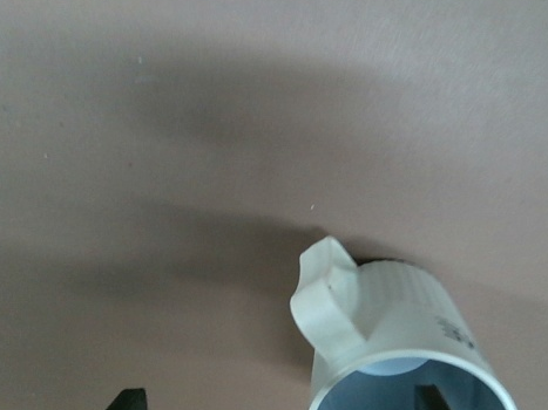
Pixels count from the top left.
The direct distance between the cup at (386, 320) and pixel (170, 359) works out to 15.3 cm.
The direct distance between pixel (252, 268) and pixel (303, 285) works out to 7.0 cm.
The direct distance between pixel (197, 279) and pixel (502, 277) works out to 16.9 cm.
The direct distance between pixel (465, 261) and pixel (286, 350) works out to 11.4 cm.
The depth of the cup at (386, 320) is 18.1 cm.
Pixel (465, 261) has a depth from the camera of 23.4 cm.
